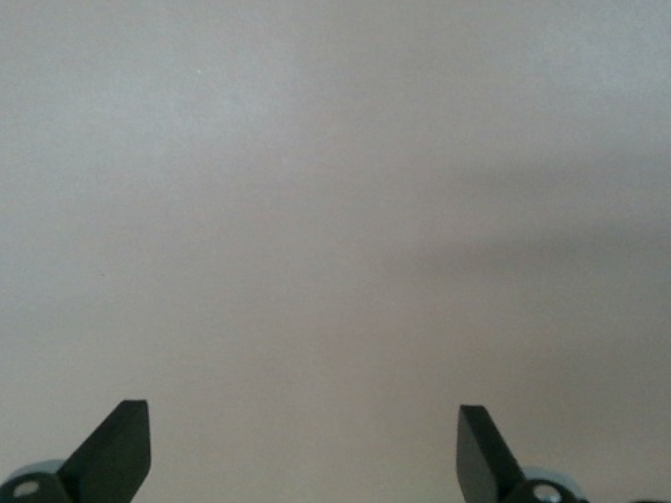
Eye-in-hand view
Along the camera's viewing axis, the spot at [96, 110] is 59.2 centimeters out.
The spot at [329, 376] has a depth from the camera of 64.9 centimeters.
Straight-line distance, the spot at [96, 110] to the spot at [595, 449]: 72.6 centimeters.
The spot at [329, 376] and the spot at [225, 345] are 13.3 centimeters apart.
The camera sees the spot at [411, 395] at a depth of 65.0 centimeters.
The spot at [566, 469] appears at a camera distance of 66.2 centimeters.
